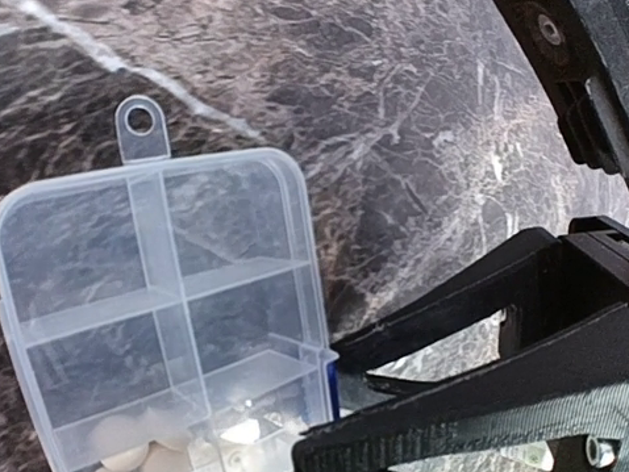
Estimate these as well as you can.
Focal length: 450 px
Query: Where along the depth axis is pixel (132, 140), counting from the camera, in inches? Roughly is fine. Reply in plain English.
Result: The camera is separated from pixel (132, 140) by 4 inches.
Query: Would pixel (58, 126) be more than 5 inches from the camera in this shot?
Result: Nope
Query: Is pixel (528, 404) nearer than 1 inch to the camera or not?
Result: Nope
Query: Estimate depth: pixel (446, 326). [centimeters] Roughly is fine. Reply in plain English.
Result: Pixel (446, 326) lies at roughly 12 centimeters from the camera.
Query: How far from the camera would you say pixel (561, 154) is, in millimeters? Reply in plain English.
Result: Seen from the camera, pixel (561, 154) lies at a depth of 267 millimeters.
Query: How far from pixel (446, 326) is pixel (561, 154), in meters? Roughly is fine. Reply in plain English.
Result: Measured point to point, pixel (561, 154) and pixel (446, 326) are 0.21 meters apart.
